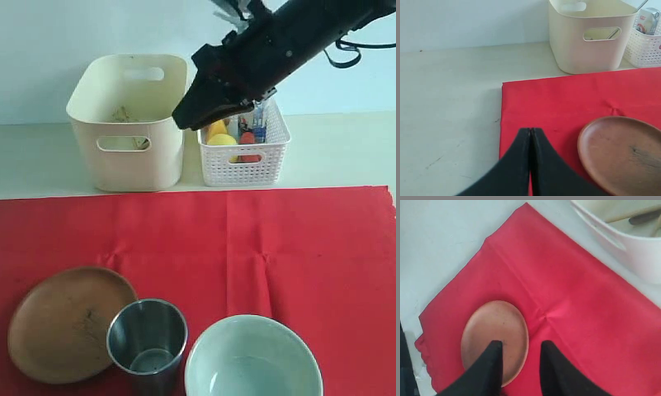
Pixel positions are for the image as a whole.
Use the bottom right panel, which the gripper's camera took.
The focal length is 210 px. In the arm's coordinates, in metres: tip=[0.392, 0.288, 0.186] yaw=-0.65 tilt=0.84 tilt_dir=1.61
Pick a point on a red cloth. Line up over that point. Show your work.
Red cloth: pixel (578, 309)
Spot straight below the gripper: (607, 355)
Offset right in the picture ≈ -0.035 m
Offset up in the picture ≈ 0.065 m
Picture right, in the arm's axes = (cos(yaw), sin(yaw)) = (cos(-0.65), sin(-0.65)) = (0.796, -0.605)
Picture up, in the arm's axes = (-sin(yaw), cos(yaw)) = (0.605, 0.796)
Move = offset right × picture right + offset up × picture up = -0.035 × (0.796, -0.605) + 0.065 × (0.605, 0.796) = (0.011, 0.073) m
Target = tip + move = (0.392, 0.288) + (0.011, 0.073) = (0.403, 0.361) m
Distance to move = √(0.011² + 0.073²) = 0.074 m
Lined up to begin with (within 0.02 m)? 0.074 ≥ 0.02, so no
